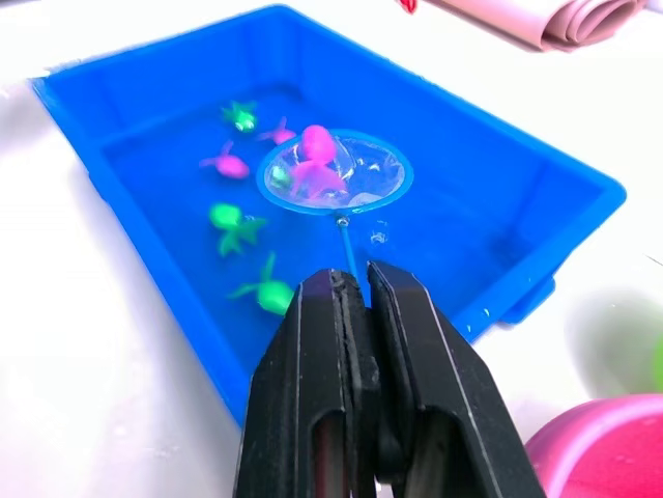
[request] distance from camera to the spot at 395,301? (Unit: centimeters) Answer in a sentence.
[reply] Seen from the camera, the spot at 395,301 lies at a depth of 7.1 cm.
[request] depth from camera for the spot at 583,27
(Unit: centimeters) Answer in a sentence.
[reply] The estimated depth of the spot at 583,27 from the camera is 45.3 cm.
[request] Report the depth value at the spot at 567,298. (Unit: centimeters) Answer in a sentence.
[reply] Seen from the camera, the spot at 567,298 lies at a depth of 24.0 cm.
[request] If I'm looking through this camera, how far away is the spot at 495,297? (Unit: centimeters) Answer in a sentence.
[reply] Seen from the camera, the spot at 495,297 lies at a depth of 16.1 cm.
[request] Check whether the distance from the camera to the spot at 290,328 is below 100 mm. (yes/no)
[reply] Yes.
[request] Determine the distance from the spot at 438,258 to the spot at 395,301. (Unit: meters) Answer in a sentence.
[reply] distance from the spot at 438,258 to the spot at 395,301 is roughly 0.186 m
